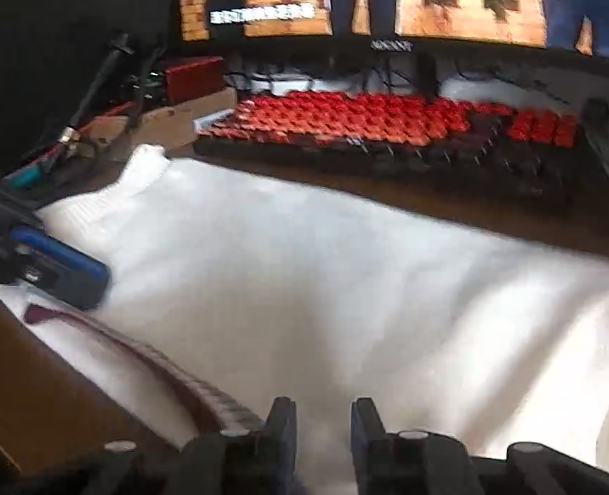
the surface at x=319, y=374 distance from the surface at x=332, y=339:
2.1 cm
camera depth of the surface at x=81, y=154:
52.2 cm
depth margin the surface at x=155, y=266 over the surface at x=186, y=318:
4.4 cm
